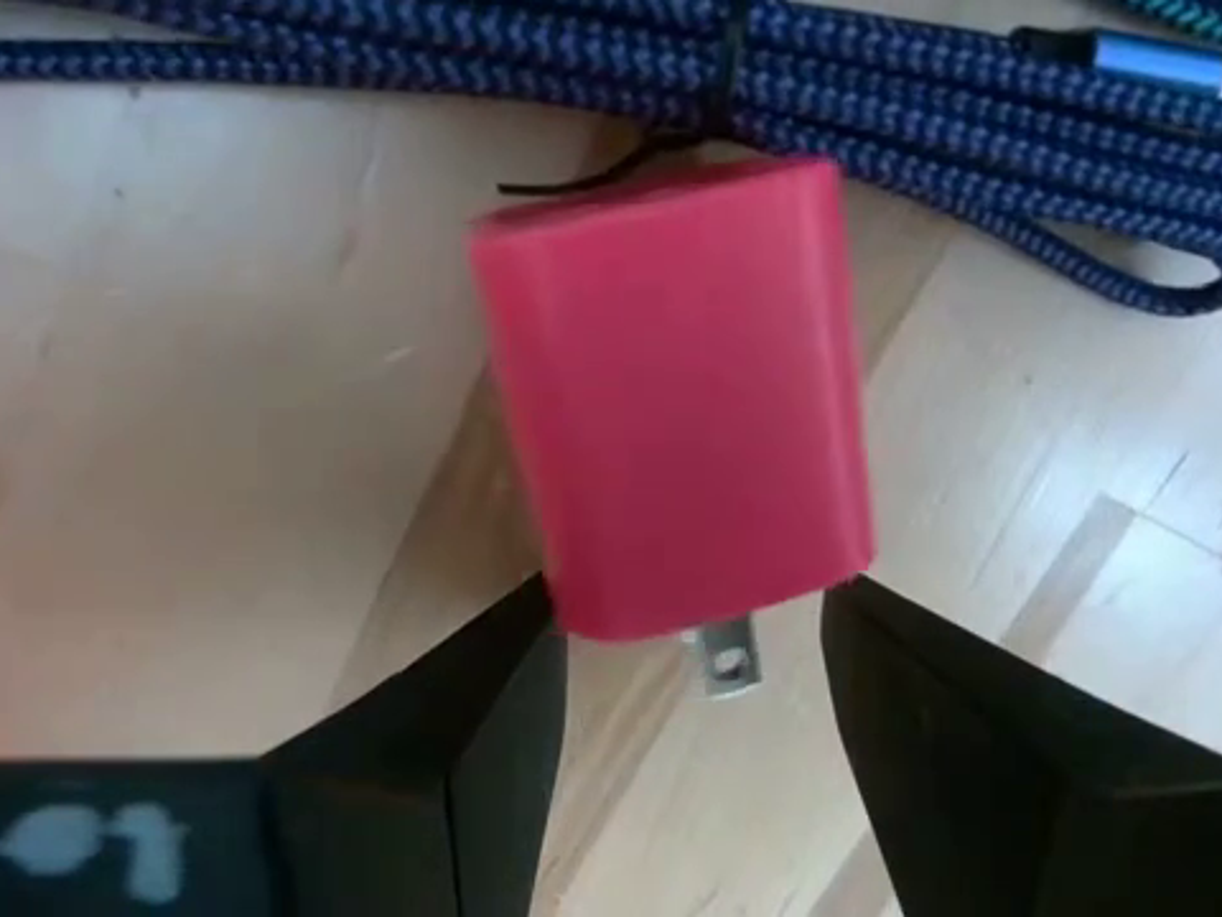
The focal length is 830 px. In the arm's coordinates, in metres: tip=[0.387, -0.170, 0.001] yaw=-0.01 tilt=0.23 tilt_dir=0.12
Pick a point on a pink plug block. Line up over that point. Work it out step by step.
Pink plug block: pixel (675, 383)
Where the gripper would land: (686, 582)
Error right in the image ≈ -0.012 m
Error up in the image ≈ 0.037 m
Image right, in the arm's axes = (cos(yaw), sin(yaw)) = (cos(-0.01), sin(-0.01)) = (1.000, -0.010)
Image up, in the arm's axes = (-sin(yaw), cos(yaw)) = (0.010, 1.000)
Move = error right × image right + error up × image up = -0.012 × (1.000, -0.010) + 0.037 × (0.010, 1.000) = (-0.012, 0.037) m
New position = tip + move = (0.387, -0.170) + (-0.012, 0.037) = (0.375, -0.133) m
Length of the move = √((-0.012)² + 0.037²) = 0.039 m
Already lined up (within 0.02 m)? 0.039 ≥ 0.02, so no
